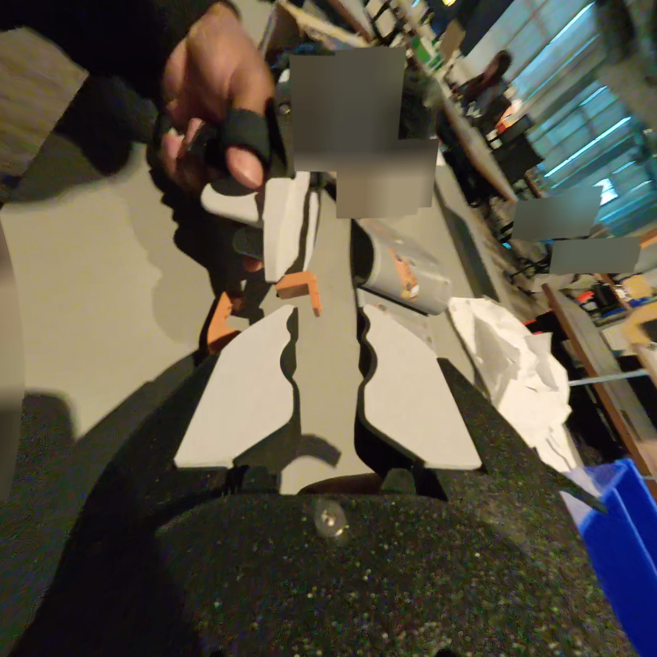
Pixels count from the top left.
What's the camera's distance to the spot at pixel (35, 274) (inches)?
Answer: Approximately 5.8 inches.
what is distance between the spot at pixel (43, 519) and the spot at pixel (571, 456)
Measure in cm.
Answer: Around 62.9 centimetres, point to point.
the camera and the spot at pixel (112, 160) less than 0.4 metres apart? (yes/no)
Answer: yes
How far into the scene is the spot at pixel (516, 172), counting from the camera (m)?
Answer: Roughly 2.776 metres from the viewpoint.
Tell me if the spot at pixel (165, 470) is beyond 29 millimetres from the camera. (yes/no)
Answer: yes
